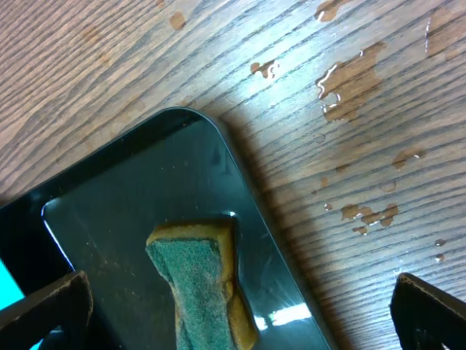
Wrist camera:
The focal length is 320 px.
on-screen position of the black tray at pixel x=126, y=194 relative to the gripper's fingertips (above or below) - above
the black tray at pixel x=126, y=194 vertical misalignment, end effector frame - 1.4 inches down
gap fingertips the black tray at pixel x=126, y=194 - 6.0 inches
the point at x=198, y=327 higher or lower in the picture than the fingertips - lower
